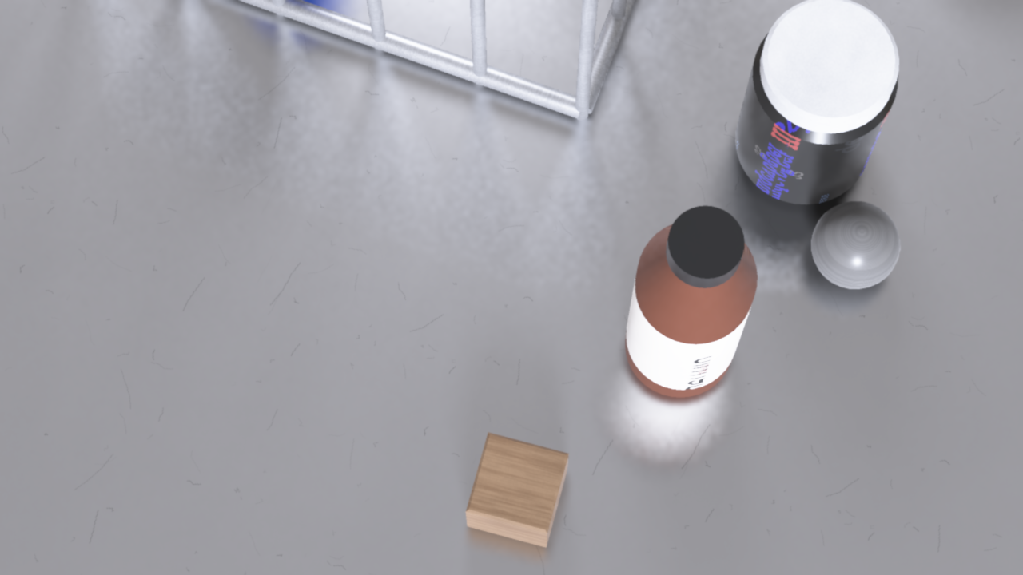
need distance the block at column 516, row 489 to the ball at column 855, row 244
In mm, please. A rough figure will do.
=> approximately 186 millimeters
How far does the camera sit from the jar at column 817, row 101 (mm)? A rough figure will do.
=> approximately 963 millimeters
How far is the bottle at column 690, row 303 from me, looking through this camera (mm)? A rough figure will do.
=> approximately 918 millimeters
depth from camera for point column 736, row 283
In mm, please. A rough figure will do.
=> approximately 918 millimeters
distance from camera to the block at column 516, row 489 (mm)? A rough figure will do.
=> approximately 987 millimeters
